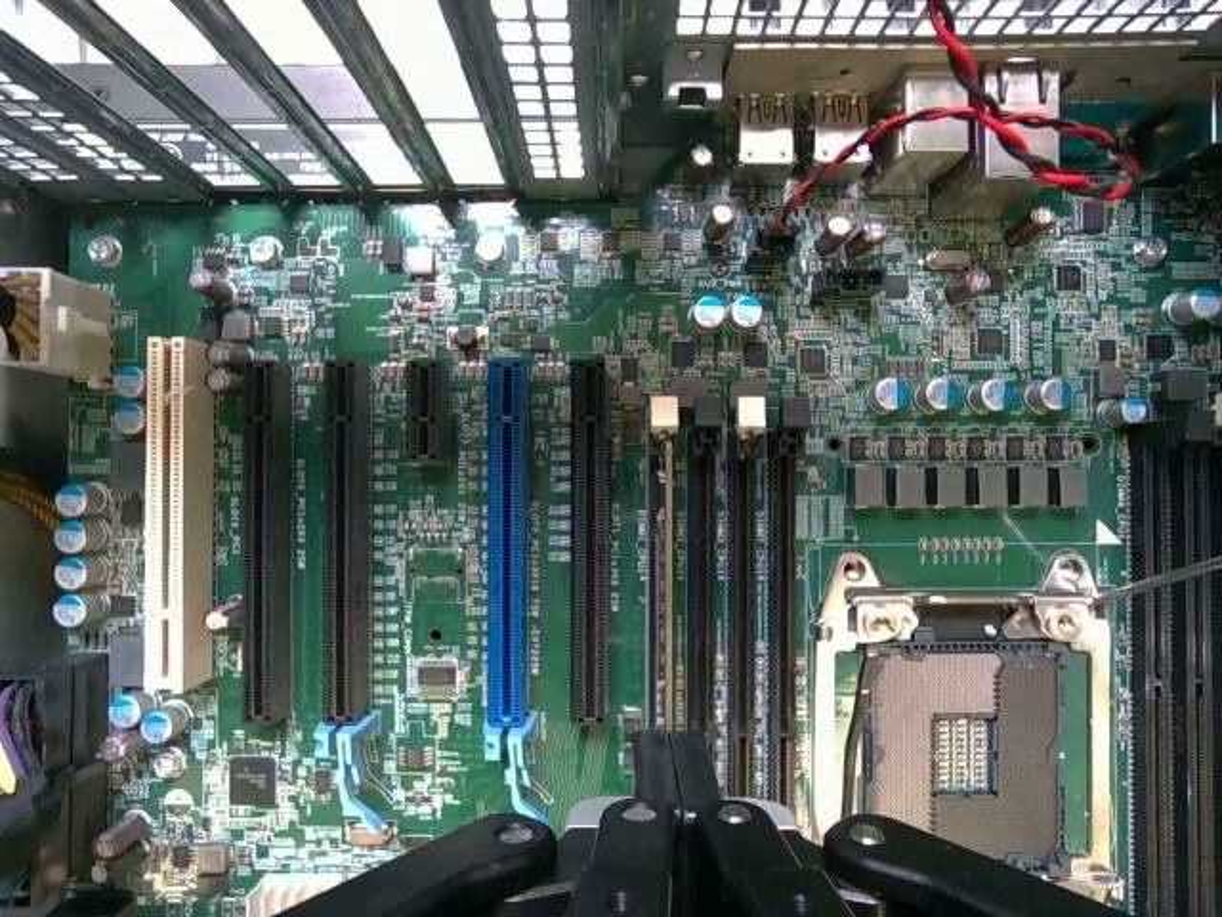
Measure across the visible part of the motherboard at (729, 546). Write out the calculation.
True size ≈ 27.9 cm
Endpoints: (70, 555), (1157, 541)
Size in pixels = √((1157 − 70)² + (555 − 541)²) = 1087 px
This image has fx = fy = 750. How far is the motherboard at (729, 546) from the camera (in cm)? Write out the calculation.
Depth = focal length × true size / size in pixels = 750 × 27.9 / 1087 = 19.3 cm
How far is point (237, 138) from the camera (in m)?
0.164
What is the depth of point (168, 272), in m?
0.195
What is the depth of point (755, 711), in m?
0.193
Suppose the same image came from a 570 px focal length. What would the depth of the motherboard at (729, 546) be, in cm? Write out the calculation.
Depth = focal length × true size / size in pixels = 570 × 27.9 / 1087 = 14.6 cm
